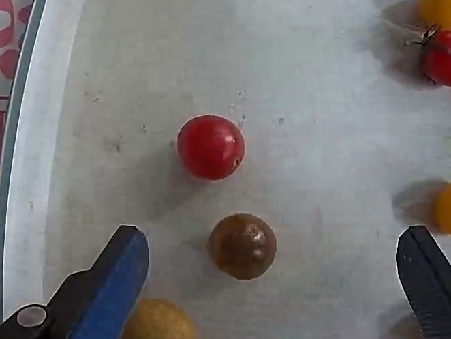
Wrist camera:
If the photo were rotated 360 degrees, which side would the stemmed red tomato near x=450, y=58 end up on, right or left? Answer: right
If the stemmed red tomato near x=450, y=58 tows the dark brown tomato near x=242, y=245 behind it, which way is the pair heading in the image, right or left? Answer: right
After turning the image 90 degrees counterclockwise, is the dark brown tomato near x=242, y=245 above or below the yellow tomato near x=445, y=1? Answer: below
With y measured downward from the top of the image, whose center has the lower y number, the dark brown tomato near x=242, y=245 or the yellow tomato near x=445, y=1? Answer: the yellow tomato
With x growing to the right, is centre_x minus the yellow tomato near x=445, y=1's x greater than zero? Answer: no
